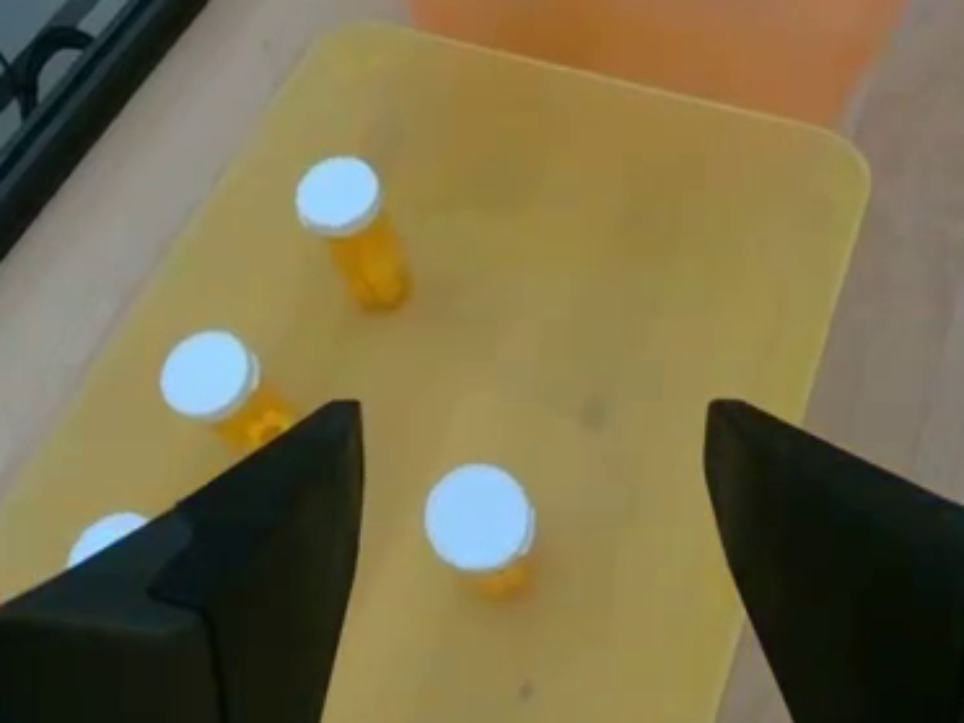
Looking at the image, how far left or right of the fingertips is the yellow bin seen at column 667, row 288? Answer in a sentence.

Measured left/right from the fingertips, the yellow bin seen at column 667, row 288 sits 6 cm to the right.

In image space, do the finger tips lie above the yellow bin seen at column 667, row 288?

No.

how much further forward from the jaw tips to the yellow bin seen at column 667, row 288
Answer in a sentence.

The approach depth from the fingertips to the yellow bin seen at column 667, row 288 is about 19 cm.

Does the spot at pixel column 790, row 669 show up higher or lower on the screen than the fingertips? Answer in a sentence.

In the image, the spot at pixel column 790, row 669 appears lower than the fingertips.

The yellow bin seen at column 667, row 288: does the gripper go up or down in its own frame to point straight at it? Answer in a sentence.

To aim directly at the yellow bin seen at column 667, row 288, the end effector must shift, in its own frame, down.

